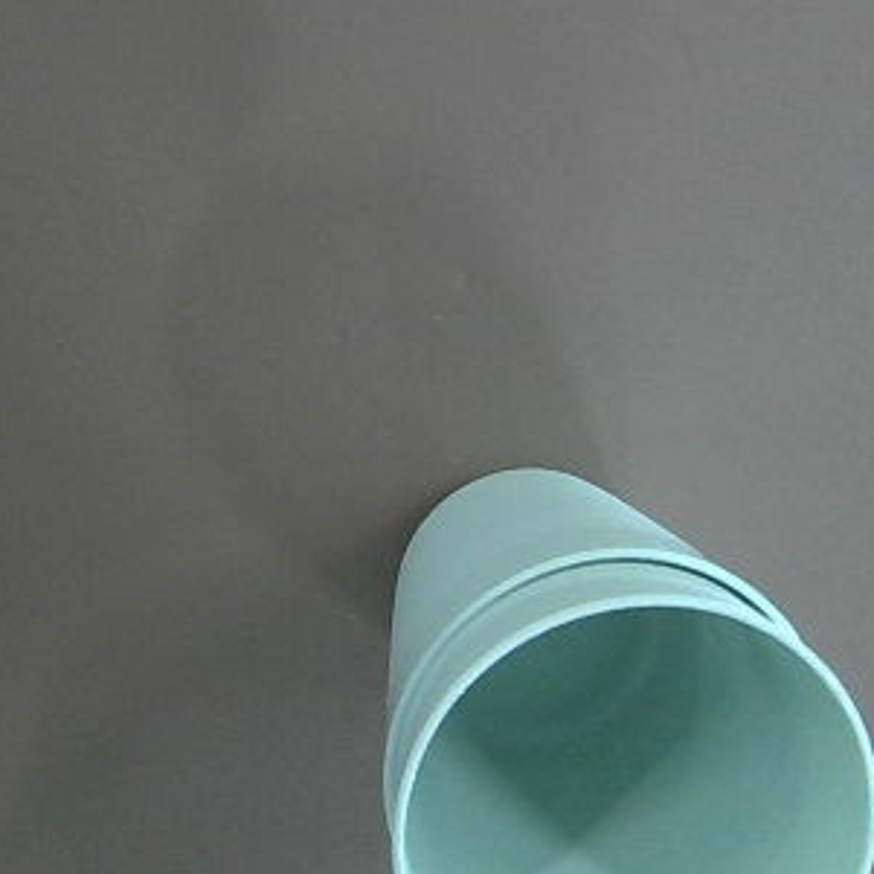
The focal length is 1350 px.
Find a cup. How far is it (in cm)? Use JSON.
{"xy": [634, 768], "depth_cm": 26.8}
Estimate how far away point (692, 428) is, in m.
0.299
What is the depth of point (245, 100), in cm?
27.8
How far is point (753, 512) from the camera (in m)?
0.303
